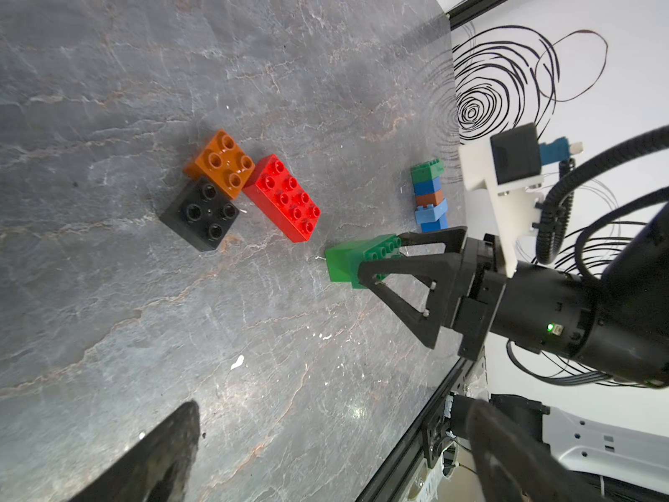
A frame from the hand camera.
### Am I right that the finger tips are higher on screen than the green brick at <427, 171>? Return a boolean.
False.

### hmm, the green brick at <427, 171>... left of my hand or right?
Right.

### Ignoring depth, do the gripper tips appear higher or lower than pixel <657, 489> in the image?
Higher.

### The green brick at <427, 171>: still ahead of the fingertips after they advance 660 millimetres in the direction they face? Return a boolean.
False

